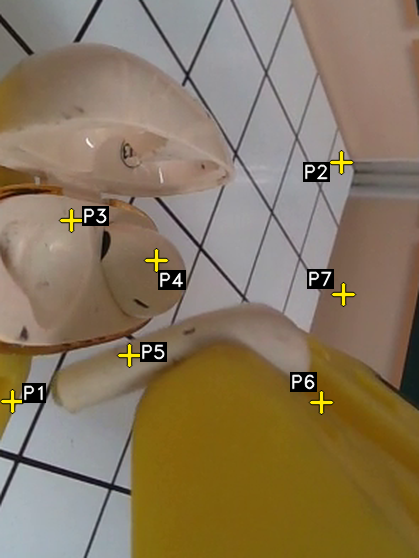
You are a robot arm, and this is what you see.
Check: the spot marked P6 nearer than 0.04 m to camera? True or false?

False.

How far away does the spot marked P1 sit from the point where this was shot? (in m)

0.080

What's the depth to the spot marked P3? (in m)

0.077

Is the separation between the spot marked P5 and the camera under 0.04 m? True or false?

False.

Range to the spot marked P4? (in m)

0.088

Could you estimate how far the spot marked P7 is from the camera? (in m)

0.805

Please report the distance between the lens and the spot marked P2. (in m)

0.766

